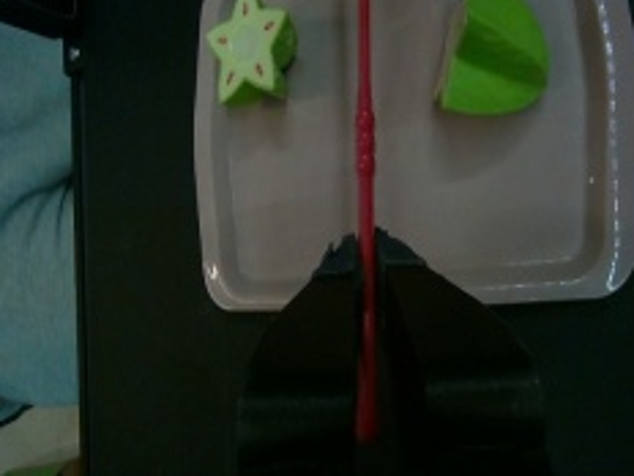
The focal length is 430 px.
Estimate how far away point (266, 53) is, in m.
0.223
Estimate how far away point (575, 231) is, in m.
0.194
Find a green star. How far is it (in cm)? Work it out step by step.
Position in the image: (244, 42)
Opposite edges: (215, 49), (296, 35)
Span in the image = √((296 − 215)² + (49 − 35)²) = 82 px
Actual span ≈ 4.4 cm
Depth = focal length × actual span ÷ span in the image = 430 × 4.4 ÷ 82 = 23.1 cm
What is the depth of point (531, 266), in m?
0.197
